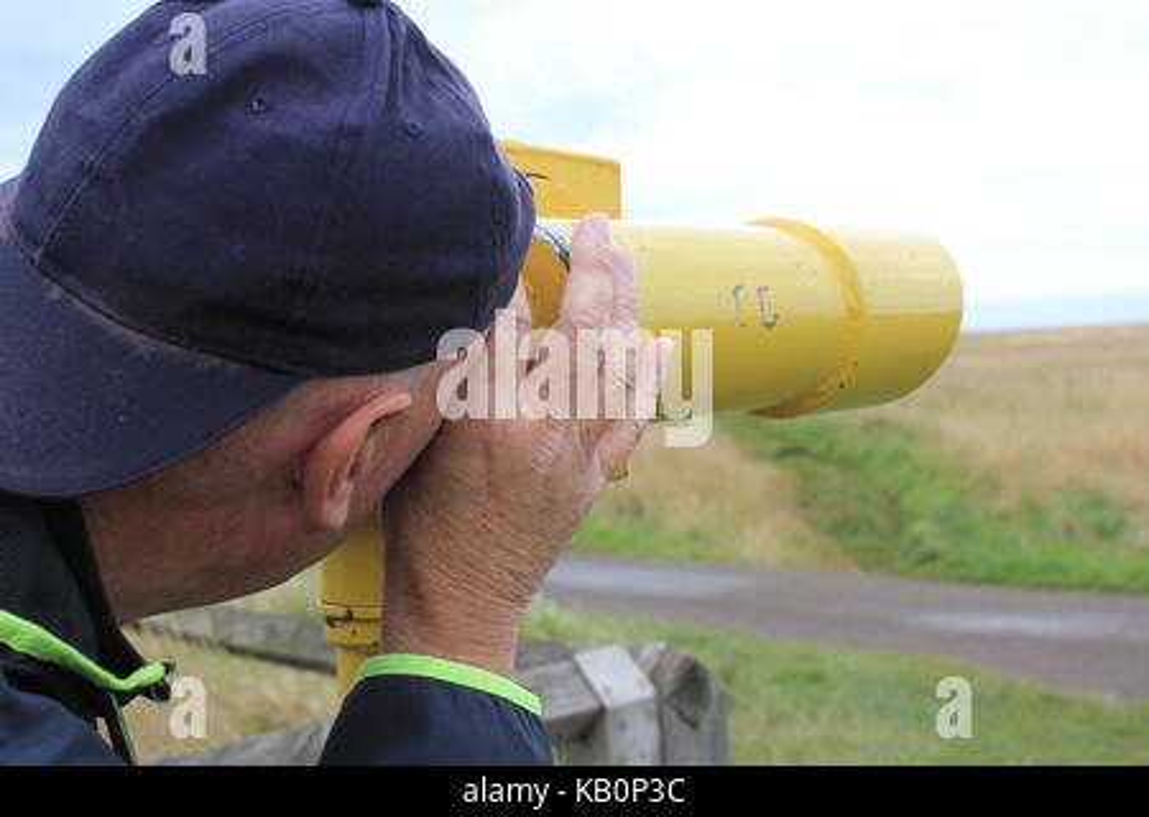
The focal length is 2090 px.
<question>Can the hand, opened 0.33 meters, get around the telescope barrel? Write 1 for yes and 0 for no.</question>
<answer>1</answer>
